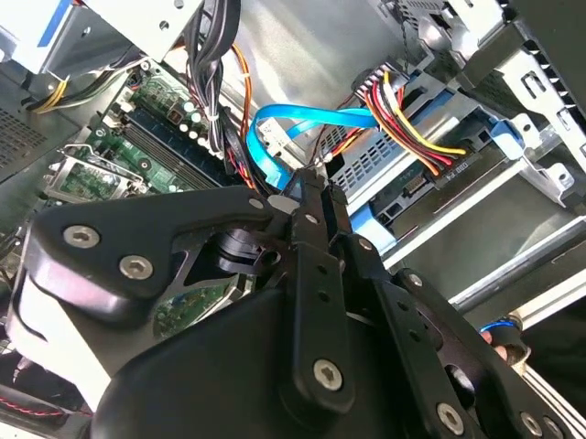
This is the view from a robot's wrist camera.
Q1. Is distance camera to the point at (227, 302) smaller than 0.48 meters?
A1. Yes

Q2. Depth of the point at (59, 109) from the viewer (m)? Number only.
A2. 0.302

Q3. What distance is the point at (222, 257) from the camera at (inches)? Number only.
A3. 4.2

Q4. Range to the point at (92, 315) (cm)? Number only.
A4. 6.6

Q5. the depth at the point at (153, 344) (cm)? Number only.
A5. 6.8

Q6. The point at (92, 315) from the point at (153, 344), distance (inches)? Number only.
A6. 0.5

